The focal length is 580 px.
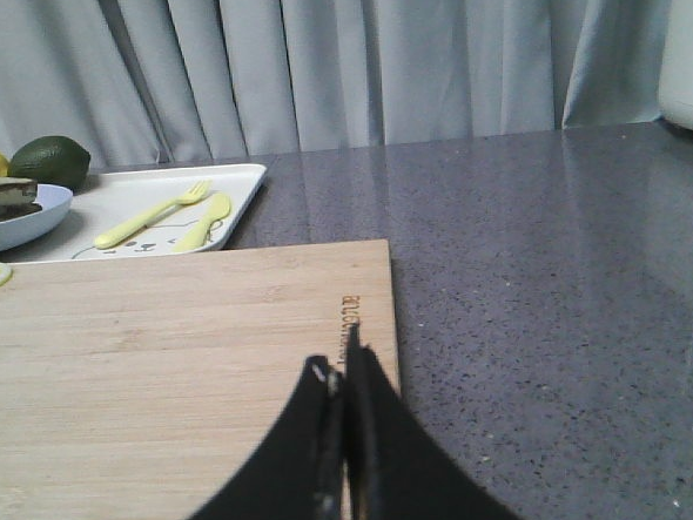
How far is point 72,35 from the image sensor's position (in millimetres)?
717

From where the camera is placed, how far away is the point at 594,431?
0.244 metres

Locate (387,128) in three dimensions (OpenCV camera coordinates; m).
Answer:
(0.053, -0.172, 0.754)

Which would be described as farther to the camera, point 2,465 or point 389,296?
point 389,296

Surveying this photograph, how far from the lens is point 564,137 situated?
70.4cm

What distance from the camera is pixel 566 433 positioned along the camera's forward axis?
244 millimetres

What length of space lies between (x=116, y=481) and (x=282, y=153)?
0.600 metres

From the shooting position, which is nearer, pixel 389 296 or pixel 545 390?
pixel 545 390

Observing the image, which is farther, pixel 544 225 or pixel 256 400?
pixel 544 225

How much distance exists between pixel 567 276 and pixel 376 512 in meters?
0.336

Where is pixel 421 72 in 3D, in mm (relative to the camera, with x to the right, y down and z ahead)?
(92, -233, 714)

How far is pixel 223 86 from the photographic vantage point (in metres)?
0.740

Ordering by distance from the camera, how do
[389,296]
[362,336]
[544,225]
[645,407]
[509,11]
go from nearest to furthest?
[645,407] < [362,336] < [389,296] < [544,225] < [509,11]

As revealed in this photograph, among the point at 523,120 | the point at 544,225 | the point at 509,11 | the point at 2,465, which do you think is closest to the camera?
the point at 2,465

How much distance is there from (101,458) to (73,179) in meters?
0.485

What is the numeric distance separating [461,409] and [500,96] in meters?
0.548

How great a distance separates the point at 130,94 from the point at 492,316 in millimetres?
587

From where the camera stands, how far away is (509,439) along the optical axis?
0.799 ft

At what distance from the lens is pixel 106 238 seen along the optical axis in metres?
0.481

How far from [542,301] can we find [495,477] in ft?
0.473

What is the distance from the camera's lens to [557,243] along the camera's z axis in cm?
42.0

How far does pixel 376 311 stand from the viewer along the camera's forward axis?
0.316 metres

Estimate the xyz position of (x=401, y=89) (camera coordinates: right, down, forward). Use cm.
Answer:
(6.9, -21.4, 72.4)
